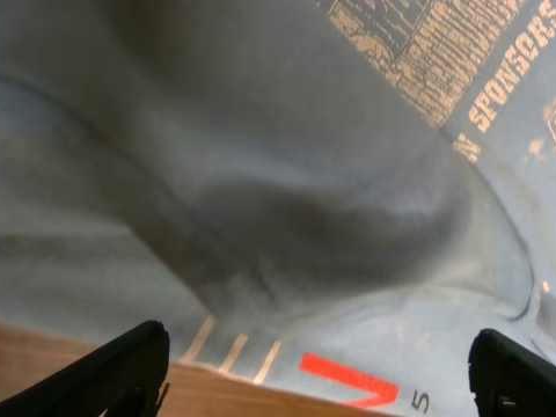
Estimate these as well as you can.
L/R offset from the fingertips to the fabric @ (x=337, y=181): 0.006 m to the right.
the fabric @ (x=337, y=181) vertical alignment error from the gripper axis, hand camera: 0.025 m up.
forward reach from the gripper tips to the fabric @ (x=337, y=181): 0.046 m.
